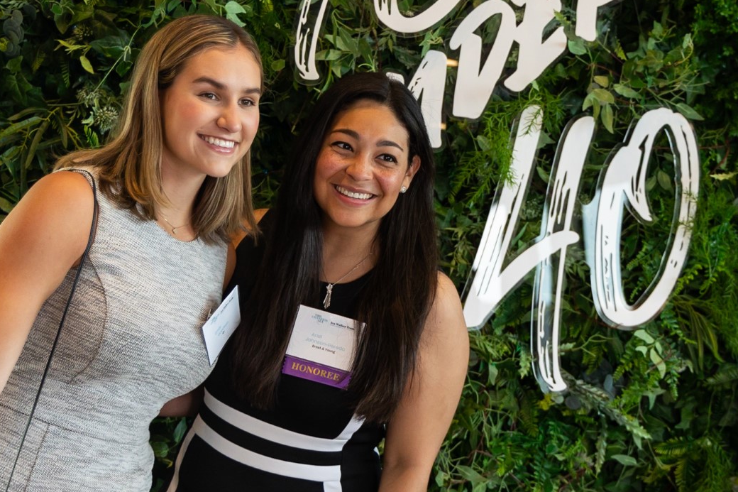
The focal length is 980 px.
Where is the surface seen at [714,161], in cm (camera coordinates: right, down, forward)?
(82, -20, 225)

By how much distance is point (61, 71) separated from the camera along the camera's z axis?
2.00 meters

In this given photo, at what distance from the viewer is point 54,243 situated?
1502mm

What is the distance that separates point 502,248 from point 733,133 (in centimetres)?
63

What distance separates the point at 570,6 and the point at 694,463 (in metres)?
1.10

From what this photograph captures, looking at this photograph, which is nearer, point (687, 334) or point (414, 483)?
point (414, 483)

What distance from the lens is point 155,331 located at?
1582 mm

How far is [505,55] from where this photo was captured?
7.00ft

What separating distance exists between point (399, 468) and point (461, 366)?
225 millimetres

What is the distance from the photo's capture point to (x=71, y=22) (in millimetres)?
1948

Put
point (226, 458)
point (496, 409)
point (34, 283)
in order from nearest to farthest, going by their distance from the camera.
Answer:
point (34, 283)
point (226, 458)
point (496, 409)

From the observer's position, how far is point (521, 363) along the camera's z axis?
2.15 meters

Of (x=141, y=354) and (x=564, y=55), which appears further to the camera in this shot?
(x=564, y=55)

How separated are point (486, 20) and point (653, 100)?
439 millimetres

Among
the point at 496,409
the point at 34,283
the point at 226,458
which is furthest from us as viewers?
the point at 496,409

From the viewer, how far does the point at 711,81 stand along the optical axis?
224 cm

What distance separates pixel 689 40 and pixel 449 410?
3.31 feet

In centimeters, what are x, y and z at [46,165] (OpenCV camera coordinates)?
(-64, -16, 198)

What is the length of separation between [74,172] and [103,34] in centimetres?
50

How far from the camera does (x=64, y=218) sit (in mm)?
1511

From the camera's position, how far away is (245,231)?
5.97 feet

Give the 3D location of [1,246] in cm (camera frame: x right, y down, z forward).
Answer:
(-55, 0, 150)

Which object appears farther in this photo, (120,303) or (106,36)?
(106,36)
